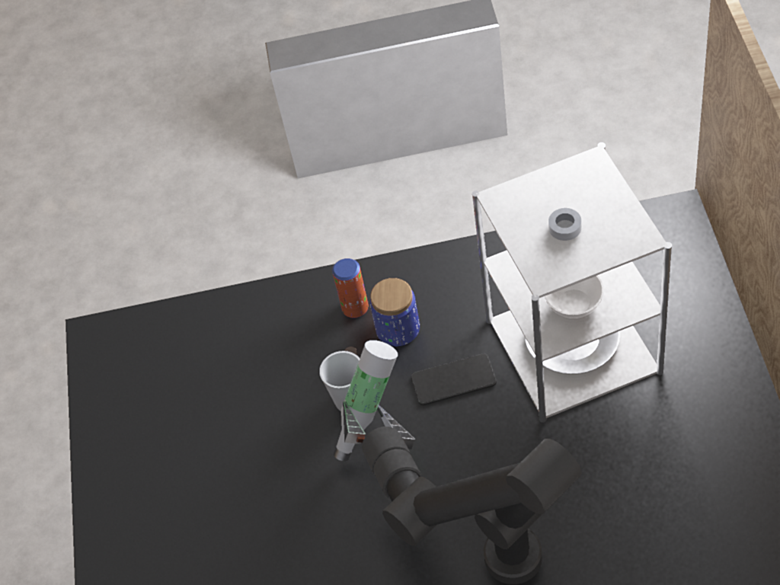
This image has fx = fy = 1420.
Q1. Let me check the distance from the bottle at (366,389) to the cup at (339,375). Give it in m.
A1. 0.18

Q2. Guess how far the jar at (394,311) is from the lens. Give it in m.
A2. 2.67

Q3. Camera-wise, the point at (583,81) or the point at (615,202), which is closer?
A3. point at (615,202)

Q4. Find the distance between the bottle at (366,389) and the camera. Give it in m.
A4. 2.51

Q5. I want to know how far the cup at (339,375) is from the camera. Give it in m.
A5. 2.68

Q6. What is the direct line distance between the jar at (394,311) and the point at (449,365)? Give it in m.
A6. 0.15

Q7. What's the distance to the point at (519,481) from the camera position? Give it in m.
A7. 2.07

